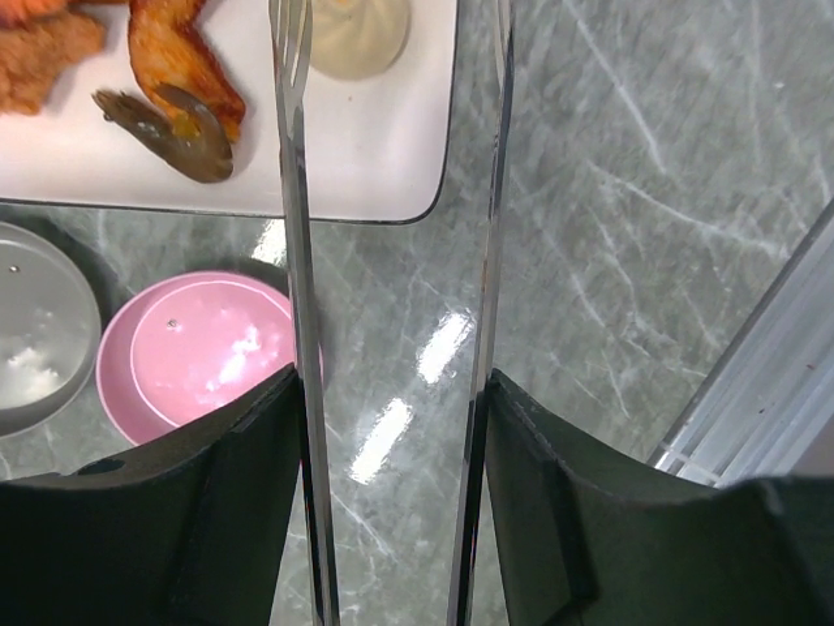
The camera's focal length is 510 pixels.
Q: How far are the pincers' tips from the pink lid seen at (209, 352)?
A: Roughly 6.9 inches
